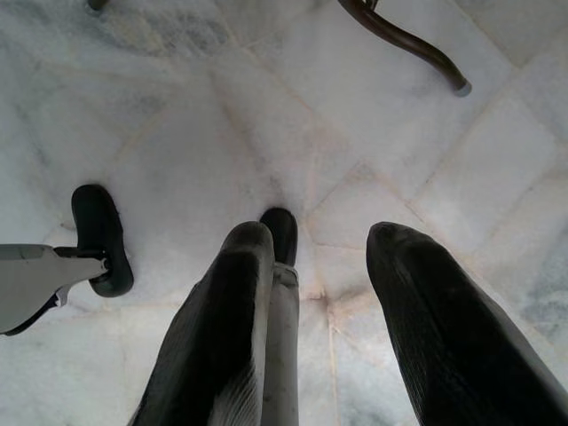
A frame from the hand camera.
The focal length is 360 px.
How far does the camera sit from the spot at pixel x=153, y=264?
approx. 63.4 cm
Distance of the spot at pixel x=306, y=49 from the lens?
approx. 60.3 cm
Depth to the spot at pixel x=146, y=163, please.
approx. 61.9 cm
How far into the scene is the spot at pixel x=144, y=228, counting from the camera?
approx. 62.9 cm
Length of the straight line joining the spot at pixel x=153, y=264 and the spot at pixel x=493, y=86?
approx. 66.5 cm
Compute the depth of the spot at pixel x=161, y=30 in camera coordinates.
approx. 60.3 cm
